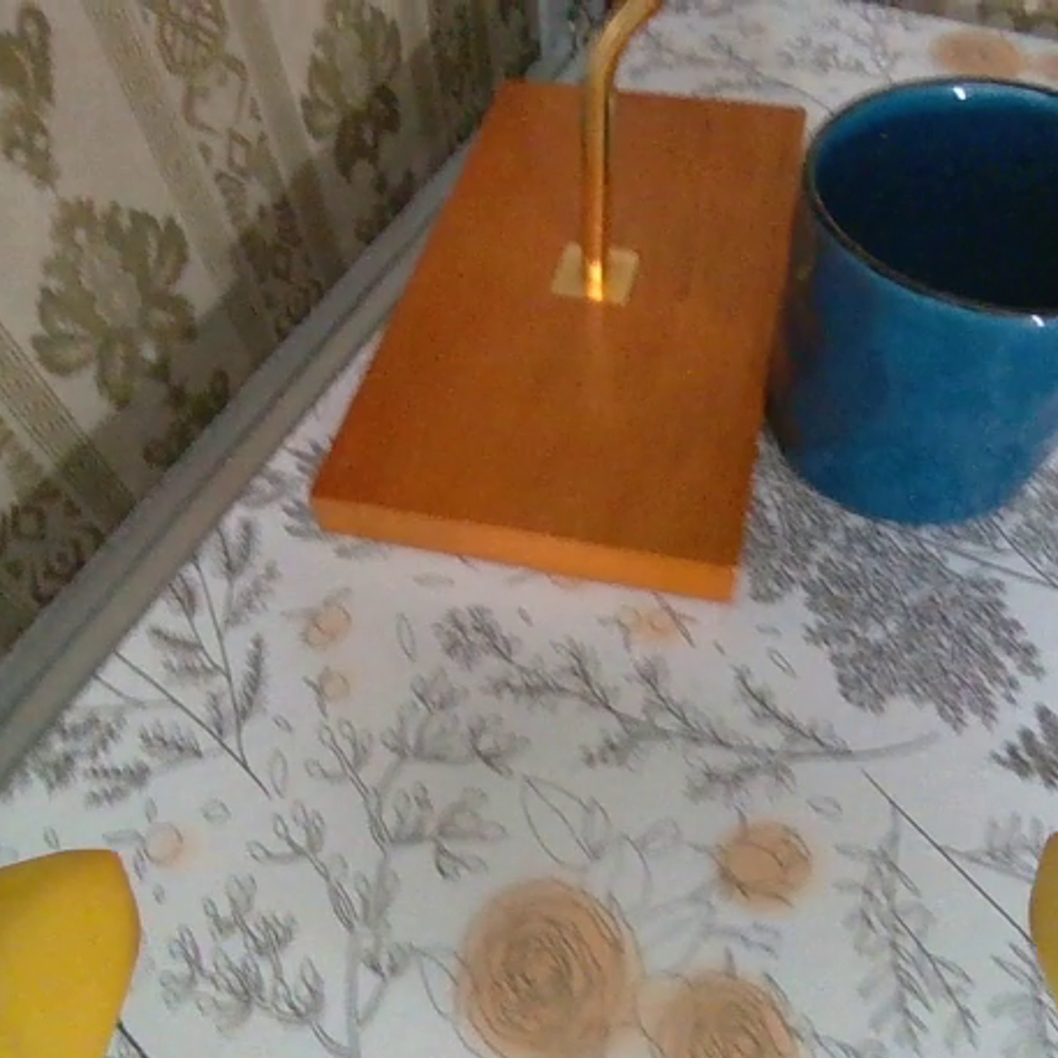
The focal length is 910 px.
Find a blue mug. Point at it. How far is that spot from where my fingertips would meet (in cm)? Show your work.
Where the fingertips would meet: at (581, 887), depth ≈ 9.4 cm
Blue mug: at (1001, 232), depth ≈ 24.8 cm
Ahead = object depth − fingertip depth = 24.8 − 9.4 = 15.4 cm
Right of the fingertips ≈ 12.0 cm
Down from the fingertips ≈ -12.4 cm
Total distance = √(ahead² + right² + down²) = √(15.4² + 12.0² + (-12.4)²) = 23.1 cm
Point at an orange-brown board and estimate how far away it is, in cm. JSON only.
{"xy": [538, 429], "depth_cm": 26.3}
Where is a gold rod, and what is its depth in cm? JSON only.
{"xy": [598, 91], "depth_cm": 24.2}
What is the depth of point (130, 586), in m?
0.266
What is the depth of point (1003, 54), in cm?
38.9
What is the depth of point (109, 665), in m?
0.247
